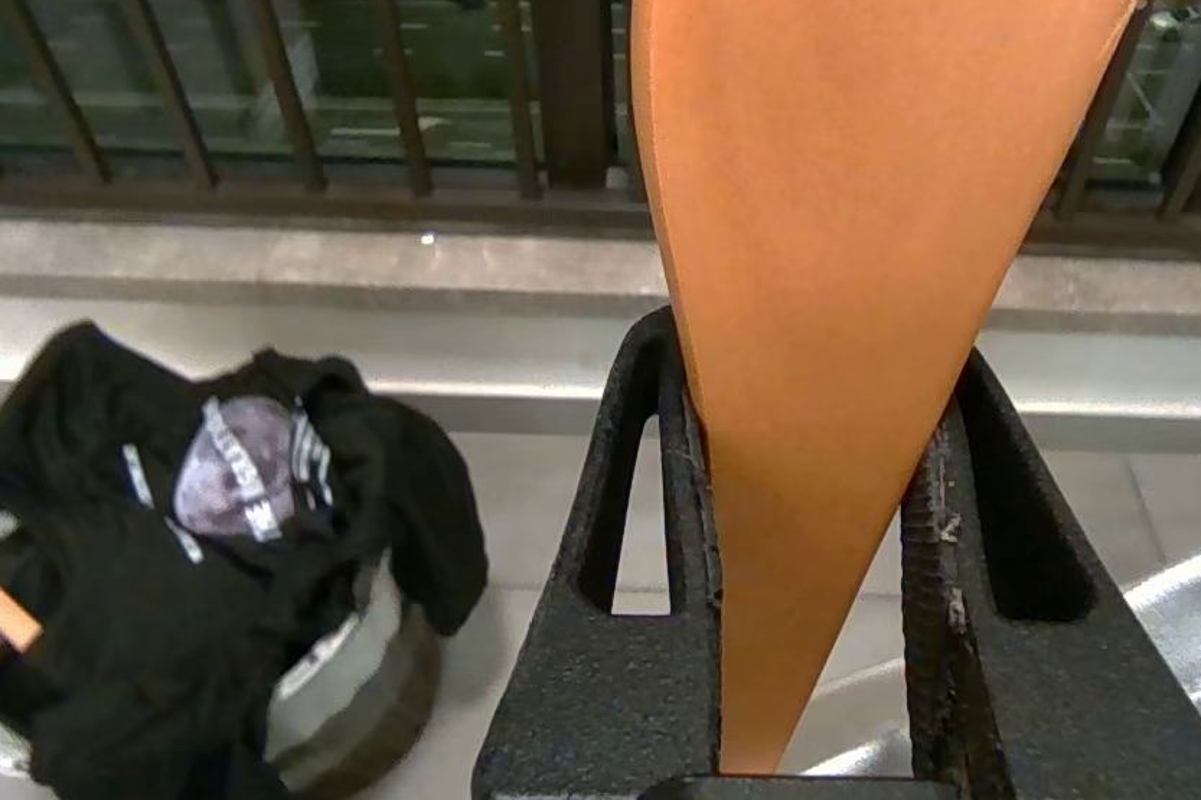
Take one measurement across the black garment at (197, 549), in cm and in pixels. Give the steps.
True size ~ 36.9 cm
Edge pixels: (32, 745), (351, 368)
Size in the image = sqrt((351 - 32)**2 + (745 - 368)**2) = 494 px
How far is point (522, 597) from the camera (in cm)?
108.9
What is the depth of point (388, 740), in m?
0.90
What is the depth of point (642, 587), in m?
1.09
